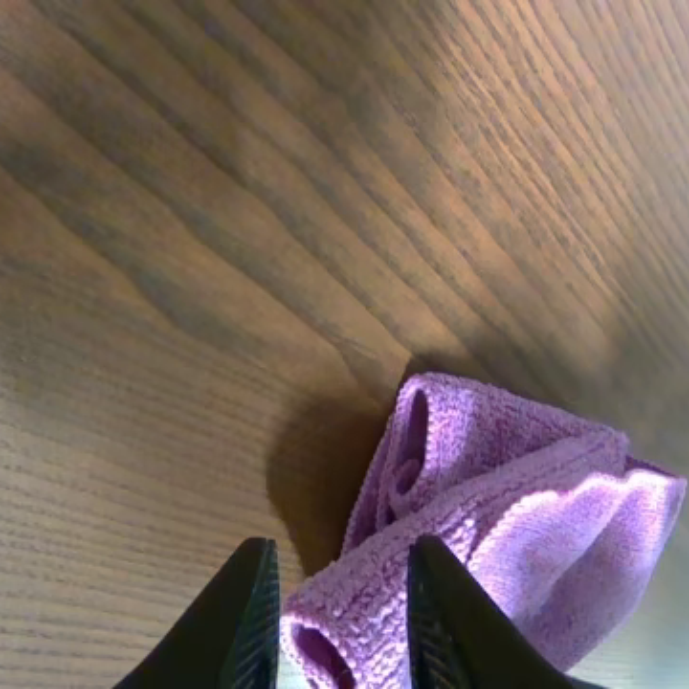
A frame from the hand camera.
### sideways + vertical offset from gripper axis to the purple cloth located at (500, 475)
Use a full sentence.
The in-plane displacement from the gripper axis to the purple cloth located at (500, 475) amounts to 4.9 cm to the right and 4.0 cm down.

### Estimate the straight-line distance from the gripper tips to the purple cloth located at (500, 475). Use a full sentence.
From the fingertips, the distance to the purple cloth located at (500, 475) comes to 9.6 cm.

